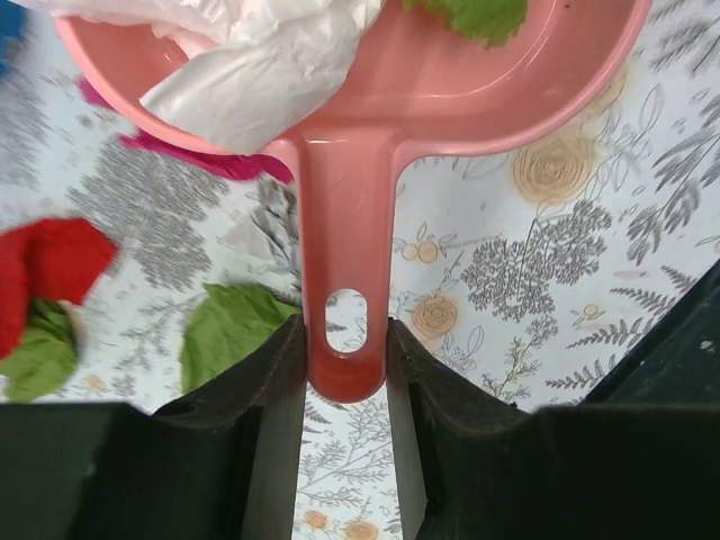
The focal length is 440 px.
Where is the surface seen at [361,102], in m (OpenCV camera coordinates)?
(0.003, -0.053, 0.135)

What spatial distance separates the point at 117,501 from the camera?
31 mm

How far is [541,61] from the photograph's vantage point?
0.124 m

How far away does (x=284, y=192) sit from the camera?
0.790ft

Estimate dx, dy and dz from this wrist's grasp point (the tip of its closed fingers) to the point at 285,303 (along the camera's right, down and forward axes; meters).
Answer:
(-0.039, 0.000, 0.124)

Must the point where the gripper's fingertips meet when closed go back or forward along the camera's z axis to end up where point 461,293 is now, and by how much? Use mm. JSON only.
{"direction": "forward", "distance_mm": 110}

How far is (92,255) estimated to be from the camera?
26.8 cm

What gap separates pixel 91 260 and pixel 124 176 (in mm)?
60

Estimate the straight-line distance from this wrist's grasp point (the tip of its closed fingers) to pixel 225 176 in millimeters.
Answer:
125

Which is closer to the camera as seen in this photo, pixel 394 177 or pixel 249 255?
pixel 394 177

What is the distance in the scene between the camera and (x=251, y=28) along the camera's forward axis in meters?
0.091

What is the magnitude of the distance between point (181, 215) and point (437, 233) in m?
0.147

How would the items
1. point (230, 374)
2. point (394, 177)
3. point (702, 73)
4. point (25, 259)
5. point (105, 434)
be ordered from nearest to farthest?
point (105, 434) → point (230, 374) → point (394, 177) → point (702, 73) → point (25, 259)

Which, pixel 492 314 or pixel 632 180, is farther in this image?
pixel 492 314

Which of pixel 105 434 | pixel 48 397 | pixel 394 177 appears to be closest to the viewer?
pixel 105 434

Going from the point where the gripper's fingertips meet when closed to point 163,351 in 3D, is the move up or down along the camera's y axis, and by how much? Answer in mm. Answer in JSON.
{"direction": "down", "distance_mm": 35}

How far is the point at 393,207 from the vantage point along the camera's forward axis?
0.123 metres

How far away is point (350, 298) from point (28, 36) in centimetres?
21.7

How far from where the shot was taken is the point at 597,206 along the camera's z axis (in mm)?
230

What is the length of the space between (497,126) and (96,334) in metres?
0.293

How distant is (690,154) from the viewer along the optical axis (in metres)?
0.215

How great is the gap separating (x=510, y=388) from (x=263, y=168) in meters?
0.205

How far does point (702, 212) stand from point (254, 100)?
0.240 m

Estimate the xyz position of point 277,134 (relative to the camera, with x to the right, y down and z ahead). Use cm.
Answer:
(-1.8, -3.4, 10.8)

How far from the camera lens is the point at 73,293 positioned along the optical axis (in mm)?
282

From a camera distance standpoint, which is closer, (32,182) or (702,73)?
(702,73)

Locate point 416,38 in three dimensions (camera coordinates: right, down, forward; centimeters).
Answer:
(1.9, -6.9, 12.8)
